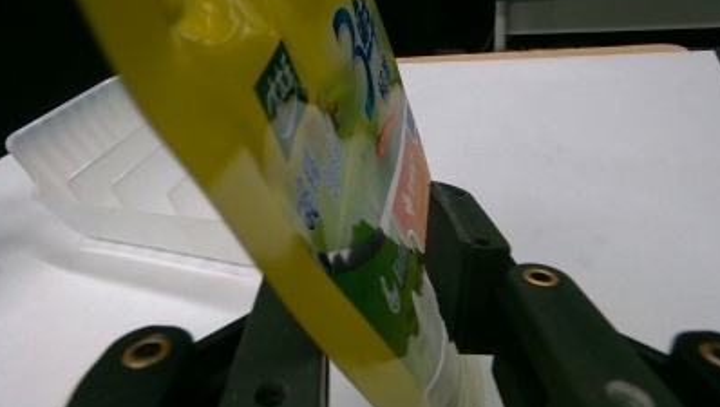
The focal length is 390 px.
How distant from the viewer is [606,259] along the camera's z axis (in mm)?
218

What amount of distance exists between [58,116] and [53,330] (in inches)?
6.83

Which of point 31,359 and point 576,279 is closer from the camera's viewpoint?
point 576,279

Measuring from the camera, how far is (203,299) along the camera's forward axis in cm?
25.7

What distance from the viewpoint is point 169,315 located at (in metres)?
0.253

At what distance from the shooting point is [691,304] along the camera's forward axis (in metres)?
0.190

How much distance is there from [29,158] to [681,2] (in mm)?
1817

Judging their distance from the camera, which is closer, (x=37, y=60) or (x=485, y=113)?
(x=485, y=113)

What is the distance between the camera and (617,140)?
293mm

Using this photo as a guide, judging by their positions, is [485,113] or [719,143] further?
[485,113]

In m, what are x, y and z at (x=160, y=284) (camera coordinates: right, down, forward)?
(-0.140, 0.057, 0.276)

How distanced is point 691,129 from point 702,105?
0.037m

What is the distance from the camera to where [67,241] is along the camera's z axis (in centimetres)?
34.0

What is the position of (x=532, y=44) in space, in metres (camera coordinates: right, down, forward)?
(0.716, -0.660, 1.613)

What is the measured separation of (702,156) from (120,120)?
1.531ft

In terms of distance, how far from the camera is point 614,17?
1419 mm

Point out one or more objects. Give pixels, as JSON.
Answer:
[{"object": "container", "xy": [78, 165]}]

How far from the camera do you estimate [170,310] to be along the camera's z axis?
25.6 centimetres
